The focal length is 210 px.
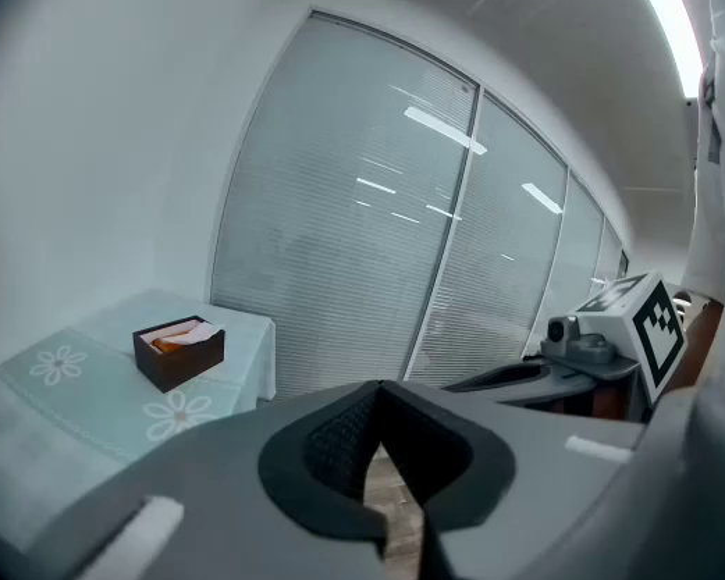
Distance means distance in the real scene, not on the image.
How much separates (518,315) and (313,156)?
165.4cm

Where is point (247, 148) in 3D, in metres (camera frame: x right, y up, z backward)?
(-0.512, 0.603, -0.752)

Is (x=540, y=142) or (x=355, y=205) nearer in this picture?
(x=355, y=205)

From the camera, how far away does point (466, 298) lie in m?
1.153

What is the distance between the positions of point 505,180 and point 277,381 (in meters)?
1.767

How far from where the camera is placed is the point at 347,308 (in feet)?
3.339

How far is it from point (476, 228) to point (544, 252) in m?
0.766

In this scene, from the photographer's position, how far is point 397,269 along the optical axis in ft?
3.382

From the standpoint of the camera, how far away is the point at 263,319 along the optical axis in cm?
86.9

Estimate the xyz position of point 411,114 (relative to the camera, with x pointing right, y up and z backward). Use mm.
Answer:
(229, 900, -860)

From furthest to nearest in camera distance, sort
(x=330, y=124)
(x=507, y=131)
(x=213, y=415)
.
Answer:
1. (x=507, y=131)
2. (x=330, y=124)
3. (x=213, y=415)

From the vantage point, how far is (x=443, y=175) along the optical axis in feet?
3.197

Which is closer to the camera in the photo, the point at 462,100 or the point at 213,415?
the point at 213,415

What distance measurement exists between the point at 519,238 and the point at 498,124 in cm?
77.0

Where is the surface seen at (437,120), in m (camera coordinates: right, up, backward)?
(0.385, 0.921, -0.893)

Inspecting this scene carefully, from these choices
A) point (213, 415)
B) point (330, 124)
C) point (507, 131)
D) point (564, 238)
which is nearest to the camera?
point (213, 415)

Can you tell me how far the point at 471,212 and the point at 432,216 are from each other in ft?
0.825

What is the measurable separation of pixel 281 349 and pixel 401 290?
667mm

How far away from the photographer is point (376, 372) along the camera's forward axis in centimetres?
114.0

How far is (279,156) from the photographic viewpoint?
0.794 m

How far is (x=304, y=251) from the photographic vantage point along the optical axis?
0.913m

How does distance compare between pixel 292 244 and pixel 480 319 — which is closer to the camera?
pixel 292 244

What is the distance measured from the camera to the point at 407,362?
1.171 metres
